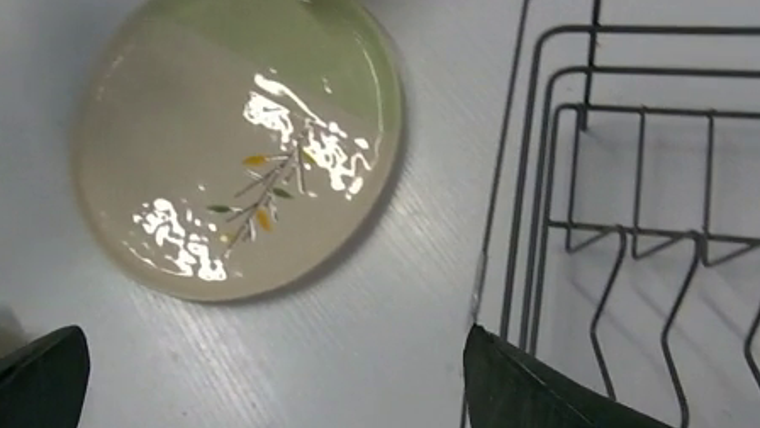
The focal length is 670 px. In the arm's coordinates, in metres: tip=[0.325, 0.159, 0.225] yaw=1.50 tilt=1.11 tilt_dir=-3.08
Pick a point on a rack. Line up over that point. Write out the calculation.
Rack: at (653, 255)
Spot straight below the gripper: (394, 381)
Error right in the picture ≈ 0.131 m
Error up in the picture ≈ 0.060 m
Picture right, in the arm's axes = (cos(yaw), sin(yaw)) = (cos(1.50), sin(1.50)) = (0.071, 0.997)
Picture up, in the arm's axes = (-sin(yaw), cos(yaw)) = (-0.997, 0.071)
Move = error right × picture right + error up × picture up = 0.131 × (0.071, 0.997) + 0.060 × (-0.997, 0.071) = (-0.051, 0.135) m
Goal = tip + move = (0.325, 0.159) + (-0.051, 0.135) = (0.274, 0.294) m
Distance to move = √((-0.051)² + 0.135²) = 0.144 m
Lined up before the move (within 0.02 m)? 0.144 ≥ 0.02, so no
